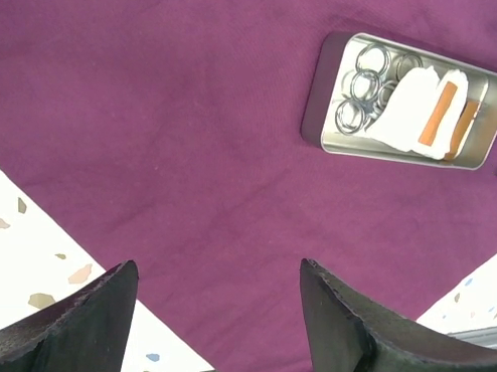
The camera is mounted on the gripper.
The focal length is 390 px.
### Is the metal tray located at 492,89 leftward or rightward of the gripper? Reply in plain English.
The metal tray located at 492,89? right.

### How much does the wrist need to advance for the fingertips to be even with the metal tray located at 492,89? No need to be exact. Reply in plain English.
Looks like 9 in.

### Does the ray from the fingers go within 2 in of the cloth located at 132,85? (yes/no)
No.

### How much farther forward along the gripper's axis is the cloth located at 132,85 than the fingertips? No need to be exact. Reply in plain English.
6 in ahead.

